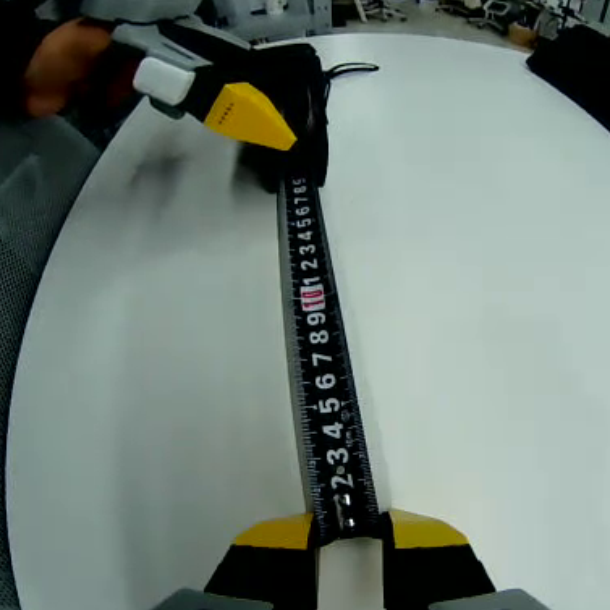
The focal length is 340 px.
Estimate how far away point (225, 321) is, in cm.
16.3
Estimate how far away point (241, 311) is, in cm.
16.4
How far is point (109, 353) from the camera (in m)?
0.159
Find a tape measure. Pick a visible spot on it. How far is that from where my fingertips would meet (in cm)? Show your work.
Where the fingertips would meet: at (349, 507), depth ≈ 12.5 cm
Tape measure: at (329, 423), depth ≈ 12.6 cm
Ahead = object depth − fingertip depth = 12.6 − 12.5 = 0.1 cm
Right of the fingertips ≈ -0.8 cm
Down from the fingertips ≈ -3.5 cm
Distance = √(ahead² + right² + down²) = √(0.1² + (-0.8)² + (-3.5)²) = 3.6 cm
